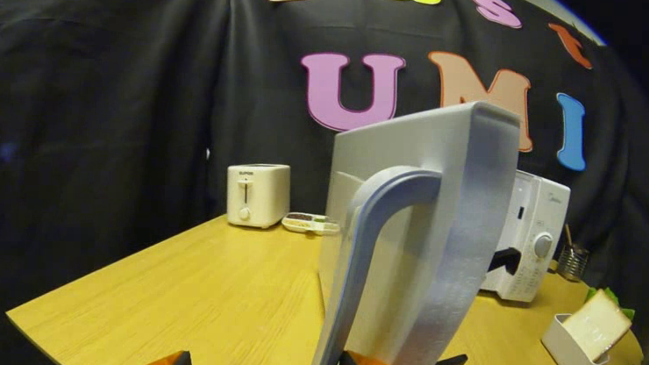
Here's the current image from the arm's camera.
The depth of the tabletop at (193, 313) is 241 mm.
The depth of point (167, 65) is 626 mm.
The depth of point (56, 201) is 345 mm.
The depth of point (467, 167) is 94 mm.
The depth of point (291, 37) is 832 mm.
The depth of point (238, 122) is 875 mm.
